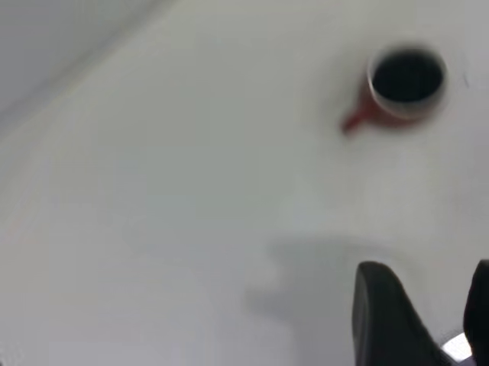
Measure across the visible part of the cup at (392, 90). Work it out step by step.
Physical size ≈ 8.6 cm
Edge pixels: (388, 48), (397, 126)
Apparent size = √((397 - 388)² + (126 - 48)²) = 79 px
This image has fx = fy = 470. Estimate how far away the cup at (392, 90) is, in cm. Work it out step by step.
Depth = focal length × physical size / apparent size = 470 × 8.6 / 79 = 51.2 cm
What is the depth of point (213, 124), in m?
0.611
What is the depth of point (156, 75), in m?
0.636
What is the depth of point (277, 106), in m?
0.597
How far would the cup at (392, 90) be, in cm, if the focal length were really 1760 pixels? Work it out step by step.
Depth = focal length × physical size / apparent size = 1760 × 8.6 / 79 = 191.6 cm
